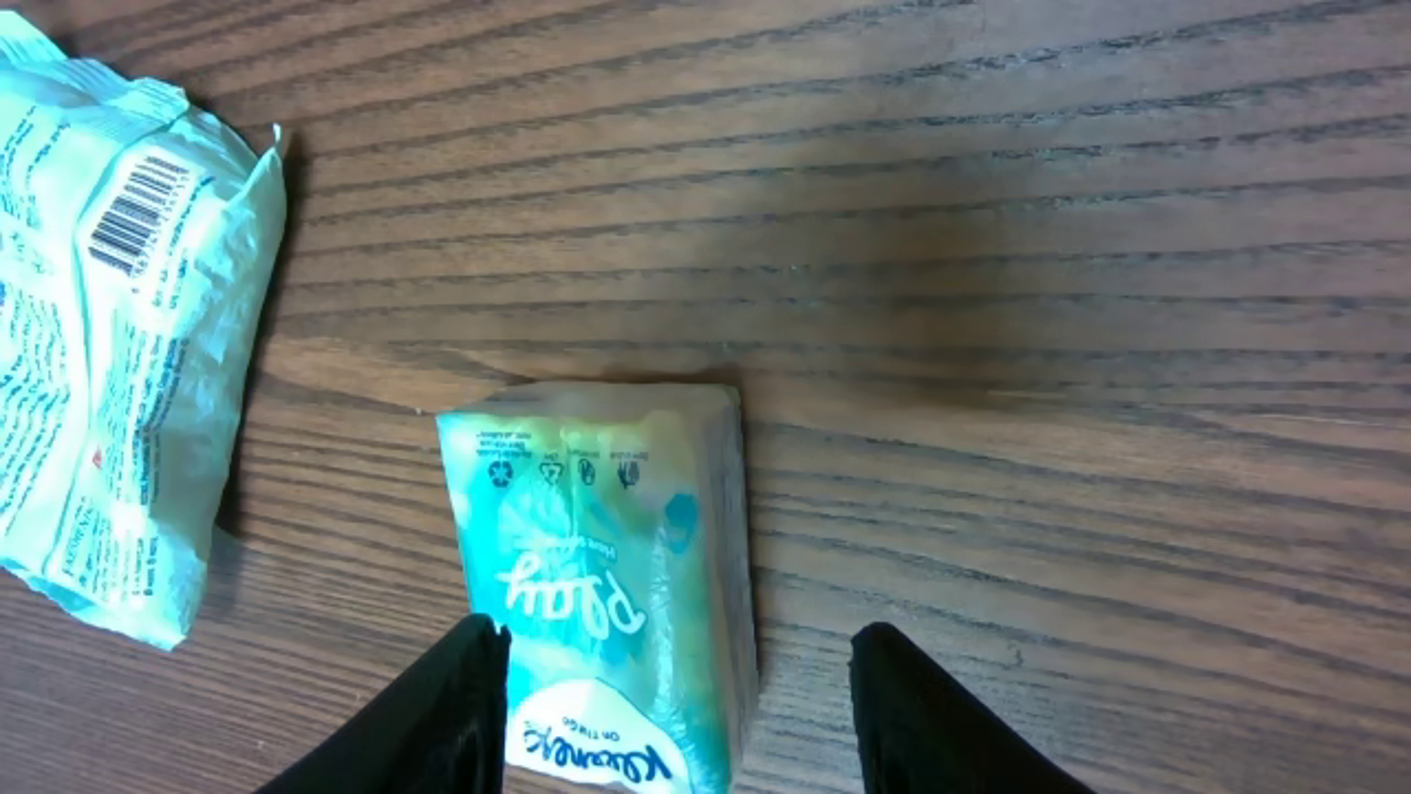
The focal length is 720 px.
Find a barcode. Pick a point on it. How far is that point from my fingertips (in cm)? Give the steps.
Where the fingertips would meet: pixel (698, 656), depth ≈ 9.5 cm
Barcode: pixel (124, 234), depth ≈ 13.8 cm
Ahead = object depth - fingertip depth = 13.8 - 9.5 = 4.3 cm
Right of the fingertips ≈ -11.2 cm
Down from the fingertips ≈ -6.6 cm
Distance = sqrt(ahead^2 + right^2 + down^2) = sqrt(4.3^2 + (-11.2)^2 + (-6.6)^2) = 13.7 cm
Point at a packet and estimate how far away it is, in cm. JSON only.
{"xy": [139, 195], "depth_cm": 13.9}
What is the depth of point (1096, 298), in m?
0.117
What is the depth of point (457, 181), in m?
0.143
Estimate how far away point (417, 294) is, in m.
0.152
